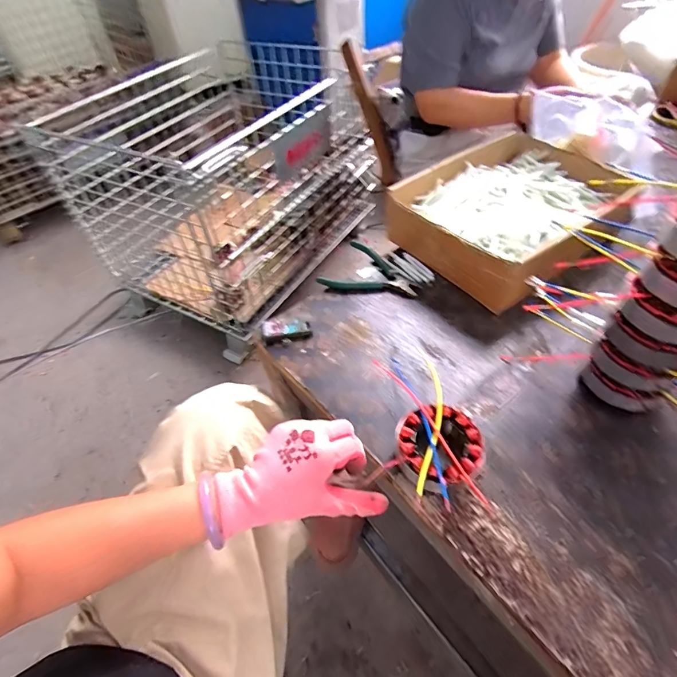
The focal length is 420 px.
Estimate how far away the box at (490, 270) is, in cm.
66.1
